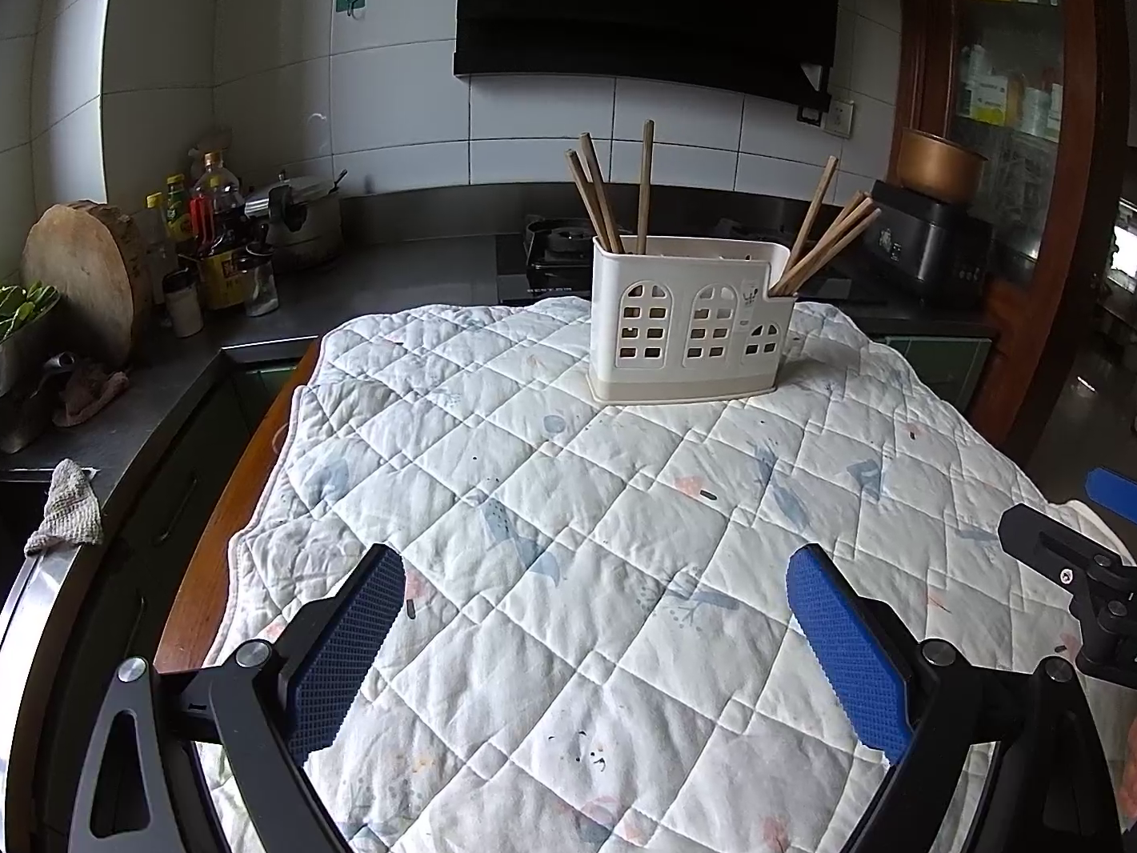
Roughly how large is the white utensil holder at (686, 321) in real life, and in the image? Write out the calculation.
Physical span ≈ 15.8 cm
Edges: (689, 401), (693, 238)
Apparent span = √((693 - 689)² + (401 - 238)²) = 163 px
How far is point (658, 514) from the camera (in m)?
0.343
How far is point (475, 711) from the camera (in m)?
0.214
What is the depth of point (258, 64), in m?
0.726
